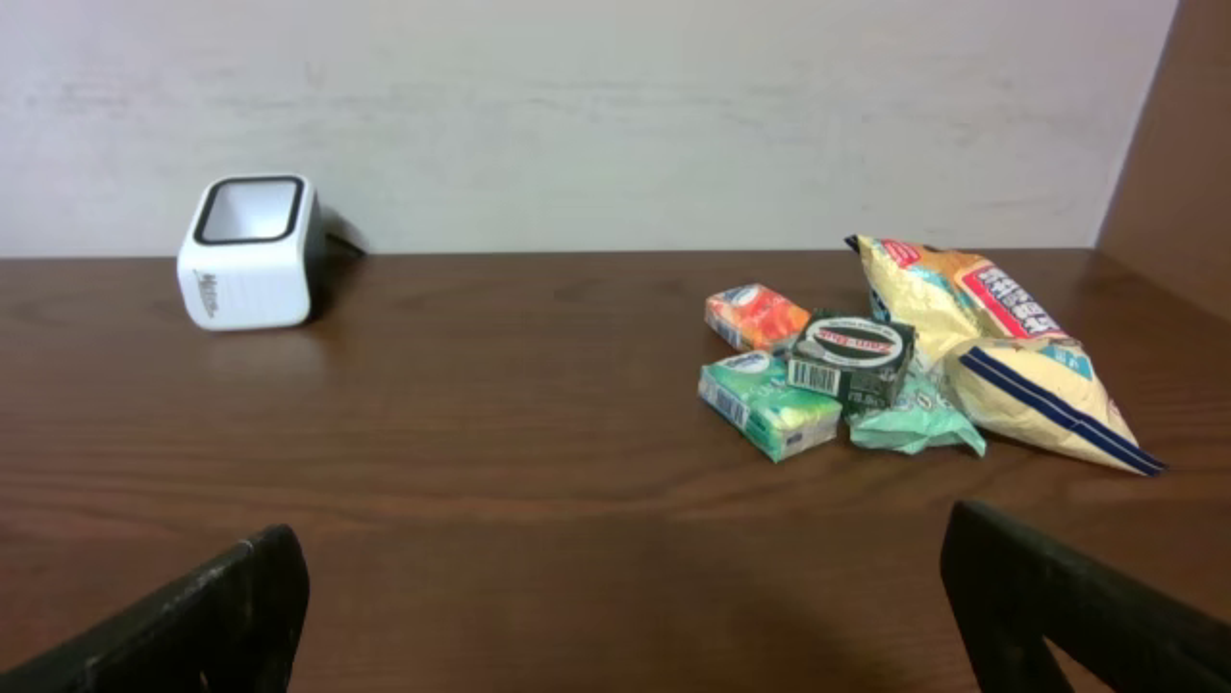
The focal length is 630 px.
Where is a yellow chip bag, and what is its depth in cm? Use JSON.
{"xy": [993, 347], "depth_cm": 34.6}
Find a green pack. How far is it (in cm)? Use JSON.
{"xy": [772, 409], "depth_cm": 36.0}
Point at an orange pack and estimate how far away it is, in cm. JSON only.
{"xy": [758, 316], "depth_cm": 45.3}
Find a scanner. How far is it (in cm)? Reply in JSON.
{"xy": [245, 251], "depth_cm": 43.7}
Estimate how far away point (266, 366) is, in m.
0.436
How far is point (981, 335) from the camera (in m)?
0.414
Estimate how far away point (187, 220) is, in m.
0.565
